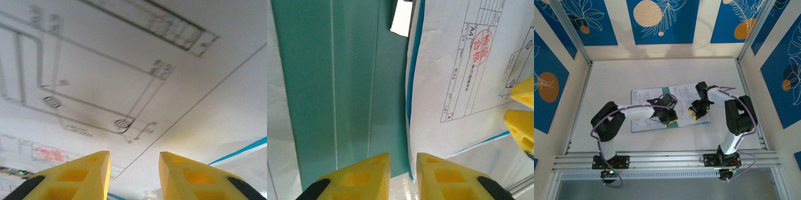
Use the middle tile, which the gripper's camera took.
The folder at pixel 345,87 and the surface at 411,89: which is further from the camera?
The surface at 411,89.
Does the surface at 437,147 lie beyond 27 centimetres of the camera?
No.
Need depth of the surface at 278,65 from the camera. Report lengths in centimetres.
6.5 centimetres.
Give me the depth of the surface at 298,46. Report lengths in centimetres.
6.5 centimetres.
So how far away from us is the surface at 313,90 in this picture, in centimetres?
7.5 centimetres.
